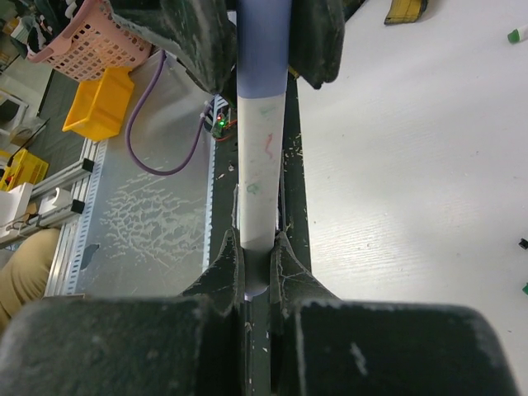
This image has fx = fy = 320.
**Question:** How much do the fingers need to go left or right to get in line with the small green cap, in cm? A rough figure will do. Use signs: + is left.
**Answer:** -26

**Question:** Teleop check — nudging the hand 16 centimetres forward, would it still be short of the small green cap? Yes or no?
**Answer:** yes

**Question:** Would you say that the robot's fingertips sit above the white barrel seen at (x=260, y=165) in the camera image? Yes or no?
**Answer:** no

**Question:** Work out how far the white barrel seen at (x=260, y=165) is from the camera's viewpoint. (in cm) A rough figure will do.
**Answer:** 10

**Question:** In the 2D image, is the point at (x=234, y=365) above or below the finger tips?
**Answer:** below

